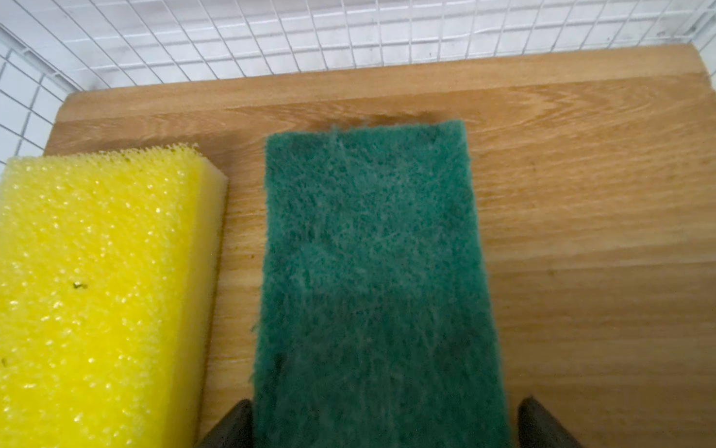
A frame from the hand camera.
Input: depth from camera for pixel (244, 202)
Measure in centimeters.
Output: about 13.5 cm
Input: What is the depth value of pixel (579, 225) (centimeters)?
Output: about 11.2 cm
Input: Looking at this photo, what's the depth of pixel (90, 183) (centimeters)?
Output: about 12.0 cm
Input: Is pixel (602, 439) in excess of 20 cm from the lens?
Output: nope
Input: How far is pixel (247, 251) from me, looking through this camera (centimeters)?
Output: about 12.8 cm
